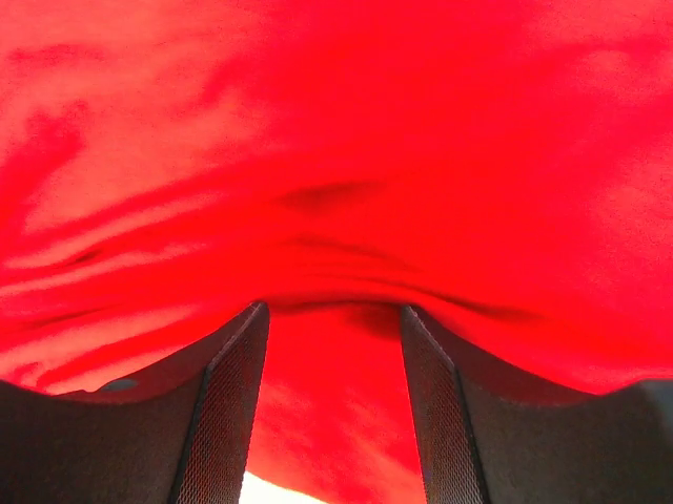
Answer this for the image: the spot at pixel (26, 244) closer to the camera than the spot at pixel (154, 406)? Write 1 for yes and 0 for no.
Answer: 0
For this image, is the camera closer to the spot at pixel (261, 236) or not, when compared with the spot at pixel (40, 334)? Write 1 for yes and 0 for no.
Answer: 1
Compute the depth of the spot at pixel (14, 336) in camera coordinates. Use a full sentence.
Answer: Relative to the camera, the spot at pixel (14, 336) sits at a depth of 174 millimetres.
